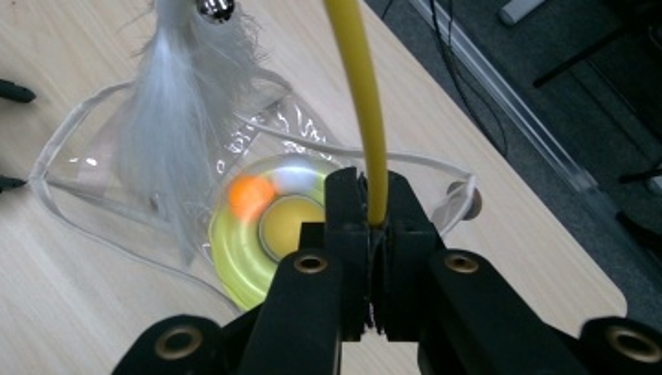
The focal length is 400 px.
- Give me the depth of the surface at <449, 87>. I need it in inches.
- 51 in
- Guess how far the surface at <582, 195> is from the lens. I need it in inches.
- 52 in
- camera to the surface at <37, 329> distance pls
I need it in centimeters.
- 39 cm
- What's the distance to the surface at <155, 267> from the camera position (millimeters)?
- 421 mm
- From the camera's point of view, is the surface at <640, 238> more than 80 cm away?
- yes
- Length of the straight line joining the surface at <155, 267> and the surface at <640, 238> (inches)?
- 57 in
